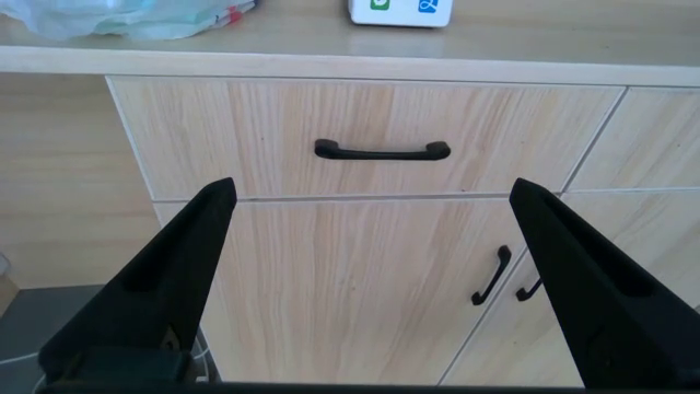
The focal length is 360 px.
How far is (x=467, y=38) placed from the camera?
1.141 feet

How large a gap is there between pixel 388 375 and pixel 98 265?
1.017m

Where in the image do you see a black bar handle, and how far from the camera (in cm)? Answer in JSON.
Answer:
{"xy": [382, 155], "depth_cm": 34.4}

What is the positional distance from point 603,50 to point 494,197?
17.5cm

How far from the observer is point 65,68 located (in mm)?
279

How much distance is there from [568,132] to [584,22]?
14.9 centimetres

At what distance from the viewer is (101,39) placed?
0.935 ft

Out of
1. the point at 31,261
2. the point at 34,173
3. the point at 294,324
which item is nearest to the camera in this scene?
the point at 294,324

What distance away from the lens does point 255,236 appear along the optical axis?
42.6 centimetres

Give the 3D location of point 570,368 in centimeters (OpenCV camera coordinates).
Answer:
(48.6, 37.1, 81.2)

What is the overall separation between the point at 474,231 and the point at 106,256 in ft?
3.873

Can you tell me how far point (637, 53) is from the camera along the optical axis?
35.3 cm

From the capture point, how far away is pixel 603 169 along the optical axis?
411 millimetres

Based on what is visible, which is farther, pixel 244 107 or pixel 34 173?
pixel 34 173

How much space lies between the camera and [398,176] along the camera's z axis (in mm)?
385

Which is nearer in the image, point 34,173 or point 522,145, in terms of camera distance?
point 522,145

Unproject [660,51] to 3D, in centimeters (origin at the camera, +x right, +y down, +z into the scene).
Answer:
(30.3, -14.8, 36.1)

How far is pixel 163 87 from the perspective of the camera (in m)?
0.296
